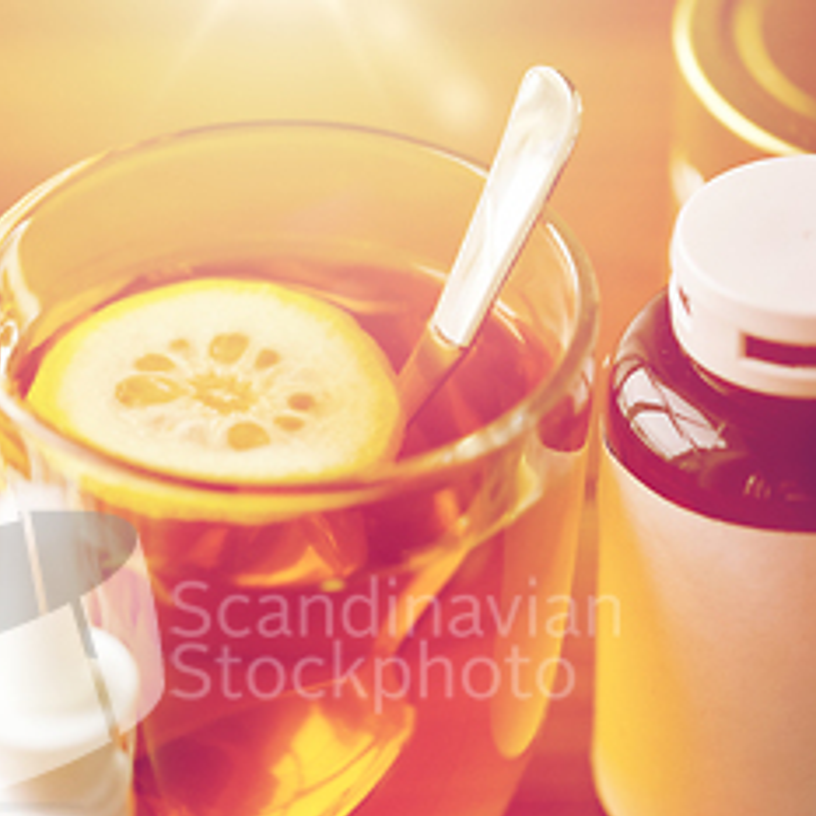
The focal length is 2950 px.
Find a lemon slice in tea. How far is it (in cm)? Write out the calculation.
Pixel: (225, 386)
Edge pixels: (40, 369), (393, 400)
Apparent size = sqrt((393 - 40)^2 + (400 - 369)^2) = 354 px
Actual size ≈ 5.2 cm
Depth = focal length * actual size / apparent size = 2950 * 5.2 / 354 = 43.3 cm
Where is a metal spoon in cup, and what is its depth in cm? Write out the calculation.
Pixel: (495, 229)
Edge pixels: (408, 422), (562, 78)
Apparent size = sqrt((562 - 408)^2 + (422 - 78)^2) = 377 px
Actual size ≈ 5.3 cm
Depth = focal length * actual size / apparent size = 2950 * 5.3 / 377 = 41.5 cm
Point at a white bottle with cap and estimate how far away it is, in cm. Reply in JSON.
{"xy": [803, 544], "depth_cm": 41.0}
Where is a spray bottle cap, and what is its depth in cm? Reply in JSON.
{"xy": [43, 723], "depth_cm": 38.6}
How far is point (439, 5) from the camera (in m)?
0.640
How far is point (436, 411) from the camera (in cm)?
43.2
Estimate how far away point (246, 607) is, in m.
0.412
